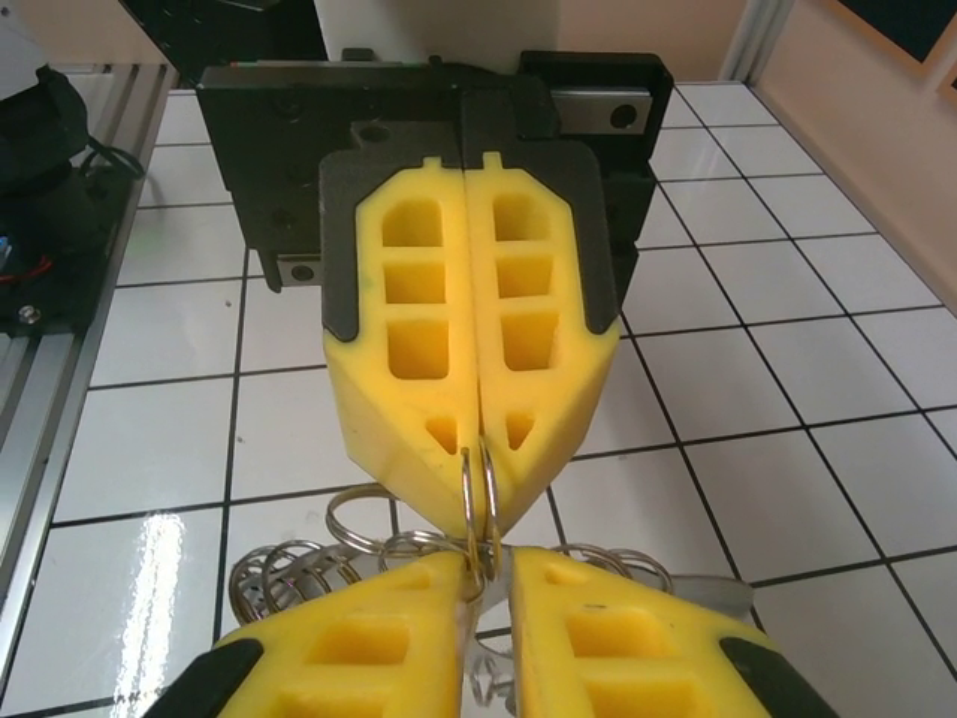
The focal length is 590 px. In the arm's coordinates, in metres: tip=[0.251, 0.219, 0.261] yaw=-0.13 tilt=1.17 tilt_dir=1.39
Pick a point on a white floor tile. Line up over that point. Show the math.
White floor tile: pixel (168, 332)
Spot straight below the gripper: (491, 583)
Offset right in the image ≈ -0.209 m
Offset up in the image ≈ 0.268 m
Image right, in the arm's axes = (cos(yaw), sin(yaw)) = (cos(-0.13), sin(-0.13)) = (0.992, -0.130)
Image up, in the arm's axes = (-sin(yaw), cos(yaw)) = (0.130, 0.992)
Move = offset right × image right + offset up × image up = -0.209 × (0.992, -0.130) + 0.268 × (0.130, 0.992) = (-0.172, 0.293) m
New position = tip + move = (0.251, 0.219) + (-0.172, 0.293) = (0.079, 0.512) m
Distance to move = √((-0.172)² + 0.293²) = 0.340 m
Lined up before moving (within 0.02 m)? 0.340 ≥ 0.02, so no
